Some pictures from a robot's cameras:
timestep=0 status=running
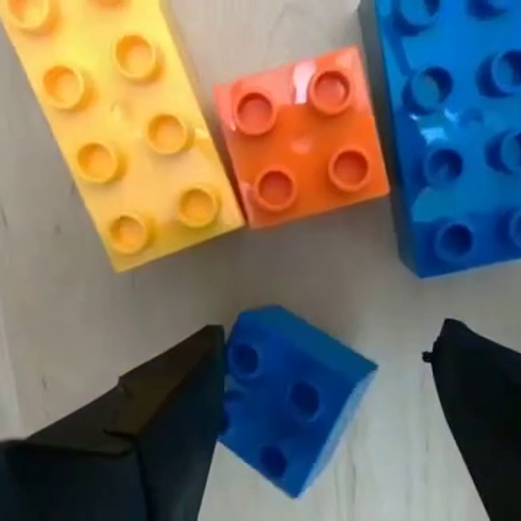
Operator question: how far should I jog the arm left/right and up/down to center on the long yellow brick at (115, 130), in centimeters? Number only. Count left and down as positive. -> 4, -5
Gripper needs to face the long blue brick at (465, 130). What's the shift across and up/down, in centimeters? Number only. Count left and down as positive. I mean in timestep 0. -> -3, -5
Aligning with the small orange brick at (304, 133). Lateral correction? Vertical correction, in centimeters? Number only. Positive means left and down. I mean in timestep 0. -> 1, -5
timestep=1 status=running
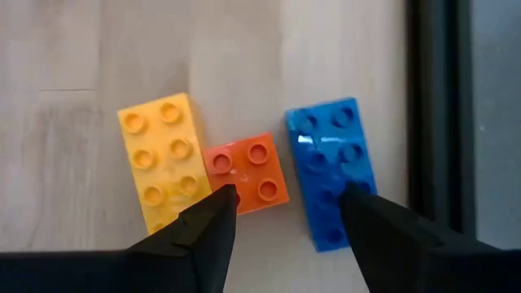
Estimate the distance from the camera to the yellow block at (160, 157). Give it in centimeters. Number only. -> 11
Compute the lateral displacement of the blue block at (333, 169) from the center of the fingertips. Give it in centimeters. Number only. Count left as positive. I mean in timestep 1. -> -2
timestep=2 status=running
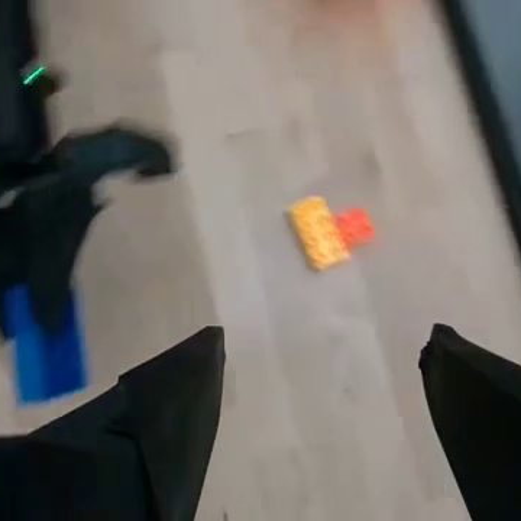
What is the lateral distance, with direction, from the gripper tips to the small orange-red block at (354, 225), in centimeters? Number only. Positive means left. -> -5
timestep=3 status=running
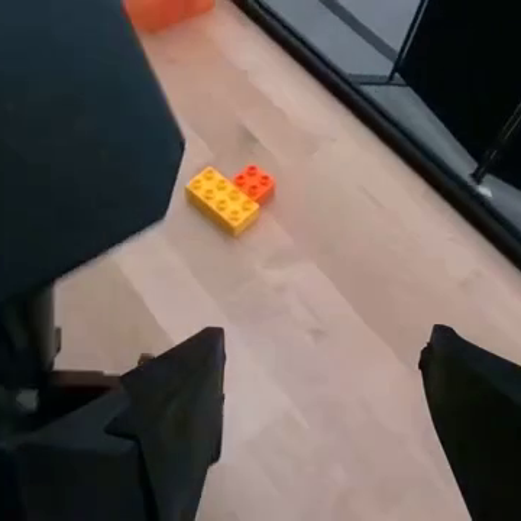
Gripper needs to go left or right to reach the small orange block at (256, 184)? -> left
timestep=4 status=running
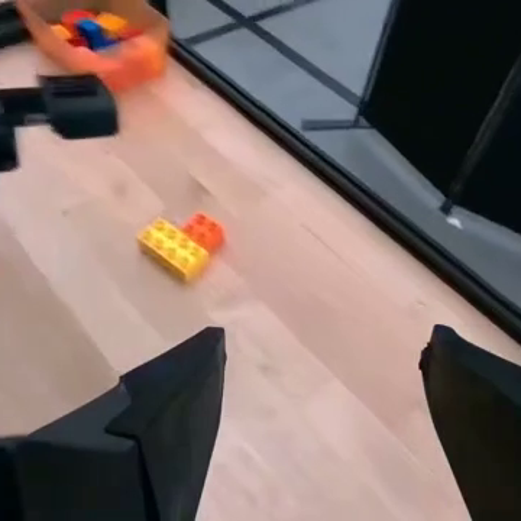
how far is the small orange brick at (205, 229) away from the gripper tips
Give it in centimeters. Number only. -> 37
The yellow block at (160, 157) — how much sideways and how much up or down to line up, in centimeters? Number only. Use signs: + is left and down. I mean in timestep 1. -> 5, -1
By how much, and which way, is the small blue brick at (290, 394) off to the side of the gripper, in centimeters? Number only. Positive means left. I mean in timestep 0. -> 1
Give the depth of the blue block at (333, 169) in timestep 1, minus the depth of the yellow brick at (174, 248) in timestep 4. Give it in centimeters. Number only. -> -34
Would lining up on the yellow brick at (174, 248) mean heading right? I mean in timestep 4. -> No.
